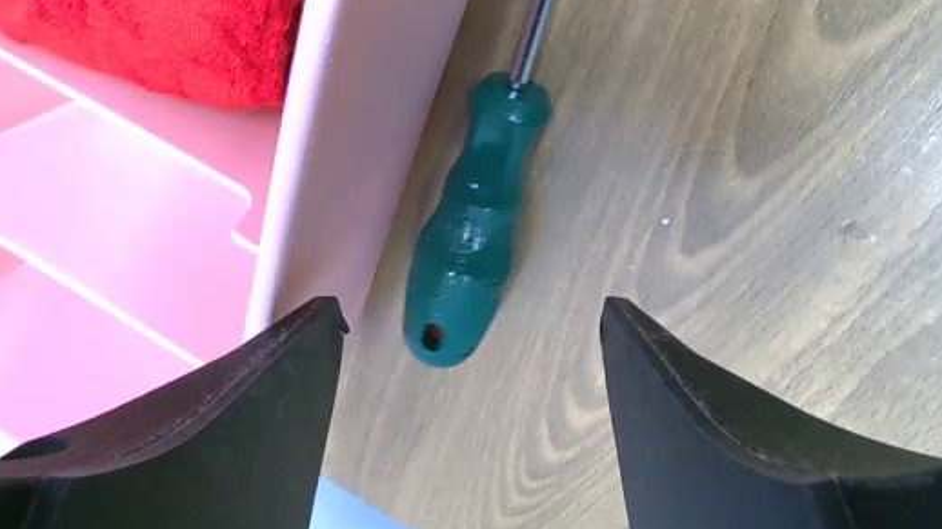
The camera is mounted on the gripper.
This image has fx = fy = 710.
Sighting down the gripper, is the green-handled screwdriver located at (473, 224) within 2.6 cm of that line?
Yep.

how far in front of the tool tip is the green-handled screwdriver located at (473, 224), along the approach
3.3 cm along the approach axis.

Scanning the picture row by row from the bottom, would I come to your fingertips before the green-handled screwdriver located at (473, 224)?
Yep.

